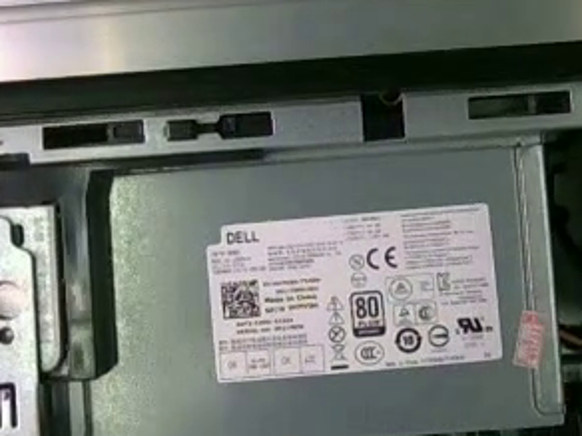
[request] If you stretched a string from the white sticker near (365, 291) straight to the grey metal box near (160, 401), how long would it be? No need to be exact.
[reply] 6 centimetres
[request] How wide does the hand have to open to take the white sticker near (365, 291)? No need to be exact.
[reply] 4 centimetres
[request] Tell me the distance from the viewpoint to the white sticker near (365, 291). No need to be exact.
[reply] 21 centimetres
[request] wondering how long the white sticker near (365, 291) is
No need to be exact.
[reply] 8 centimetres
